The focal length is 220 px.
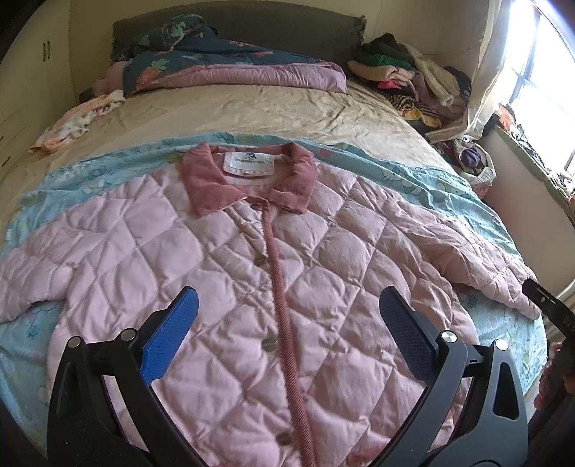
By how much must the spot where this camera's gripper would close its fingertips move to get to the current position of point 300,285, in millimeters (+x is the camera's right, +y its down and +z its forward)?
(16, 30, 118)

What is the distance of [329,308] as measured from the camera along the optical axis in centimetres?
23.2

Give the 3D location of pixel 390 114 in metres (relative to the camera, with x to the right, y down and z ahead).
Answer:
(0.493, -0.545, 0.872)

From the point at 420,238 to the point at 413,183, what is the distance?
21.8cm

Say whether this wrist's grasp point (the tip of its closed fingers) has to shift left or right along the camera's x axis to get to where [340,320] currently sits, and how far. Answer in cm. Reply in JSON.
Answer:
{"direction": "right", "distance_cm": 5.9}

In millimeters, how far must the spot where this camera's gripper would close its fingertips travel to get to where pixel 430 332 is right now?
86

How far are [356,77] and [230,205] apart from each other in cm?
174.3

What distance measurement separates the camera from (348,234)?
1.007 ft

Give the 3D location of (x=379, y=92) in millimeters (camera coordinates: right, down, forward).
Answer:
(651, -960, 1249)

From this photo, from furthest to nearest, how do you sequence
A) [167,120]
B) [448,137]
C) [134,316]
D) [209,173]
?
[448,137]
[167,120]
[209,173]
[134,316]

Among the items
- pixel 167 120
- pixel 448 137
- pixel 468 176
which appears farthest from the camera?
pixel 448 137

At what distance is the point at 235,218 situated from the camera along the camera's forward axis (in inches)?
11.85

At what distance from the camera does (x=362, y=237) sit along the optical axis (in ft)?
1.00

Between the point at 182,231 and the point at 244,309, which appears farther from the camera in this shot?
the point at 182,231

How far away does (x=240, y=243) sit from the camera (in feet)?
0.90

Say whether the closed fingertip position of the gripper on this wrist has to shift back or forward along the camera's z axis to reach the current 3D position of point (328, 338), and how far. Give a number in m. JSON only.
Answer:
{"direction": "forward", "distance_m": 0.077}

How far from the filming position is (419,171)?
1.742ft

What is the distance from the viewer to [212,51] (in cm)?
88.4

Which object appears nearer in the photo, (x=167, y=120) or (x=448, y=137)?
(x=167, y=120)

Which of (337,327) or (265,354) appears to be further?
(337,327)

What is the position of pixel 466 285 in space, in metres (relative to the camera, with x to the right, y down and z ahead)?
(0.303, 0.096, 0.273)

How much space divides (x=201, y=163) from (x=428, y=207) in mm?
473

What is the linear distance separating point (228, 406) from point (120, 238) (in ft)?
0.82

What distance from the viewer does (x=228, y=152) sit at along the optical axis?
0.40 metres

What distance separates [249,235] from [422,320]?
23.9 cm

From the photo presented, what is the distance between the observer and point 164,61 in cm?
76.5

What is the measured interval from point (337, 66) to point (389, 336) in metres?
1.29
